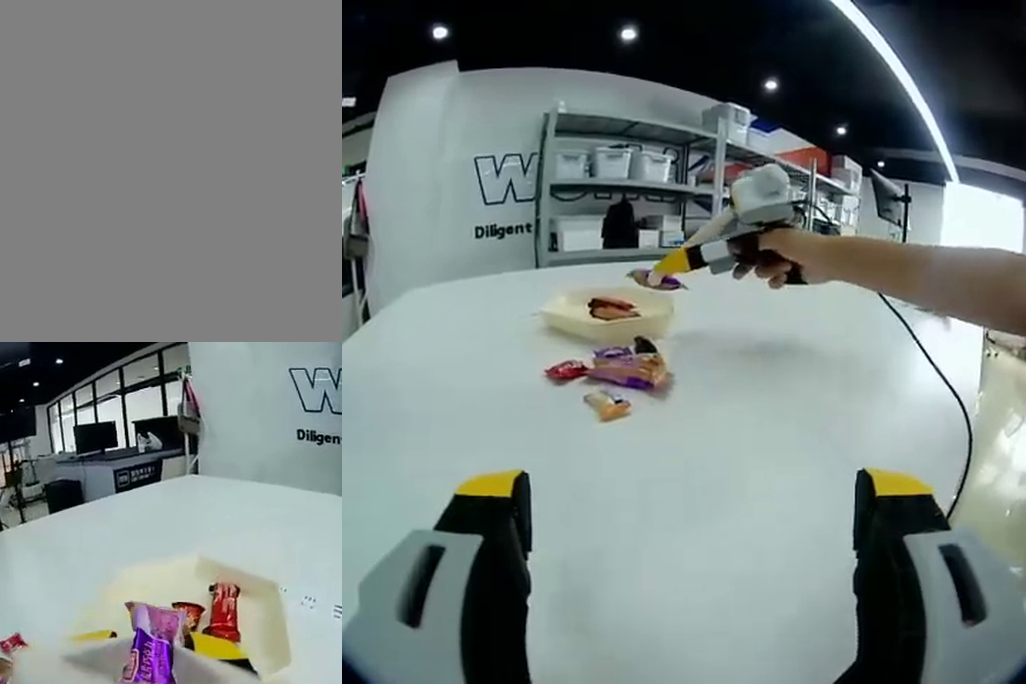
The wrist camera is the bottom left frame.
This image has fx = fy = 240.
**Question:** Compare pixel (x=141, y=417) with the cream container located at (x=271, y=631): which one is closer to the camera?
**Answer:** The cream container located at (x=271, y=631) is closest.

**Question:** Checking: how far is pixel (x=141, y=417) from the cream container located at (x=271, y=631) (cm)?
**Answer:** The distance is about 395.7 cm.

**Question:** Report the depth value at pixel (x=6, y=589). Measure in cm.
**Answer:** Depth: 29.3 cm.

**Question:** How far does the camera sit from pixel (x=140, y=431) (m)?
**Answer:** 3.231 m or so.

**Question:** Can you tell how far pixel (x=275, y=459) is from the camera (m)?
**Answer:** I'd estimate 2.254 m.

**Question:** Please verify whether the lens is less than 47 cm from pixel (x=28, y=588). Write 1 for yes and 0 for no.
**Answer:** 1

